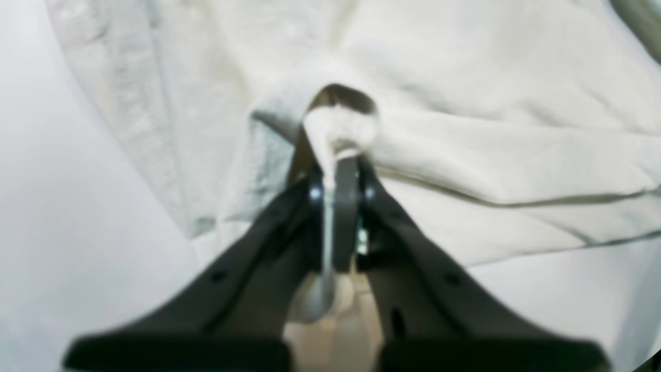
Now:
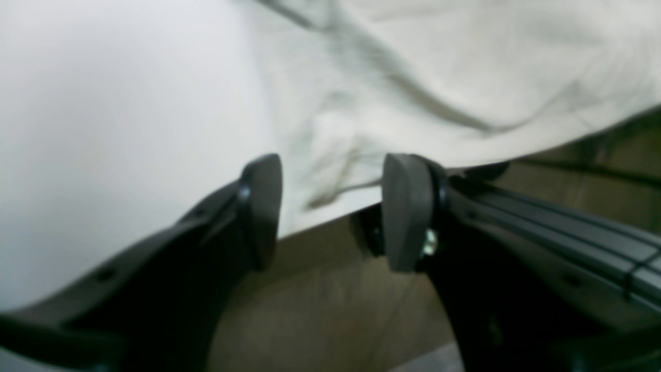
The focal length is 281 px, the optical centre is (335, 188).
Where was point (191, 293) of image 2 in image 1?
on the gripper
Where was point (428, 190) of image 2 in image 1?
moved
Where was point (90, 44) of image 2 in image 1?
out of view
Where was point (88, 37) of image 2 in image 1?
out of view
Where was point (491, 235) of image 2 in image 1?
on the gripper
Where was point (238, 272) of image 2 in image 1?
on the gripper
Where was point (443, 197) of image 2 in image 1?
on the gripper
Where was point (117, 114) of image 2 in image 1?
out of view
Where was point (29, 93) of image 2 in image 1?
out of view
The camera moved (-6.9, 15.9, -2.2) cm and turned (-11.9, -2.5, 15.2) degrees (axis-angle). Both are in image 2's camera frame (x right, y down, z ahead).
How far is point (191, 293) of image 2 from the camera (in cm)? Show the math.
Same point in image 1: it moves with the camera, so can't triangulate
Estimated depth ≈ 7.2 cm
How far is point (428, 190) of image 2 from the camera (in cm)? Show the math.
Same point in image 1: it moved, so can't triangulate
Estimated depth ≈ 8.3 cm
